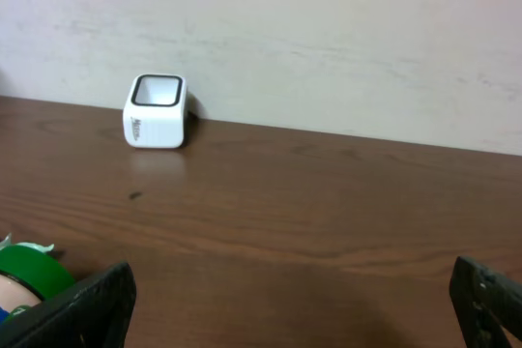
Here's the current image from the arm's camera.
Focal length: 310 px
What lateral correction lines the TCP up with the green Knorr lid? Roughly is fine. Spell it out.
Left nineteen centimetres.
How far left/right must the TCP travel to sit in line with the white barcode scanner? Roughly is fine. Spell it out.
Left twenty centimetres.
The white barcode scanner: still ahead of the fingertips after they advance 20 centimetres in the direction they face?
Yes.
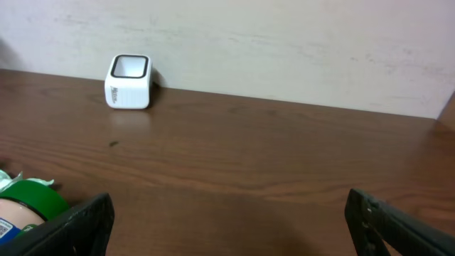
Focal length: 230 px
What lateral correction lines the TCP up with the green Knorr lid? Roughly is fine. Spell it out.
Left eighteen centimetres.
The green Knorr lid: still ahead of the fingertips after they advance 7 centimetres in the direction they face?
Yes.
